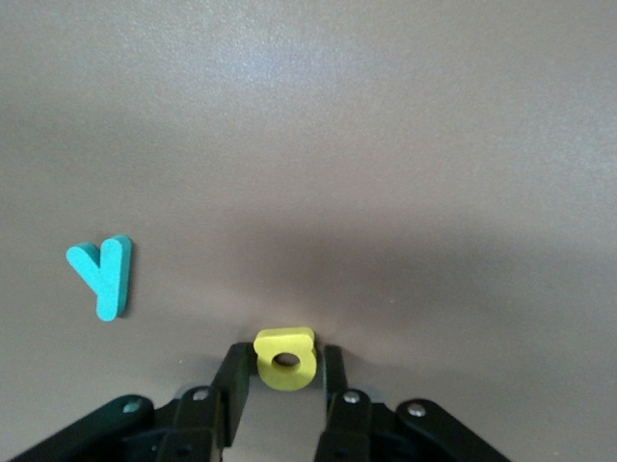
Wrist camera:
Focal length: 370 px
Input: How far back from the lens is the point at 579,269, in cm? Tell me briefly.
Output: The camera is 14.3 cm from the point at 579,269.
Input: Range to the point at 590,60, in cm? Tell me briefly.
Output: The depth is 12.9 cm.
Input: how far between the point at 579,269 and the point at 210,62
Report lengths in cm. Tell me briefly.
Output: About 16.1 cm.
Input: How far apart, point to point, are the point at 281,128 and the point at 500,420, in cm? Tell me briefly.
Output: approx 15.2 cm
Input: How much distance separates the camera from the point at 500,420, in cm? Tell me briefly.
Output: I'd estimate 15.8 cm.
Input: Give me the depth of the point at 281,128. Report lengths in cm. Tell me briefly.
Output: Roughly 14.0 cm from the viewpoint.
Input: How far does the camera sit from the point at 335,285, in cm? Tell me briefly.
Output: 15.0 cm.
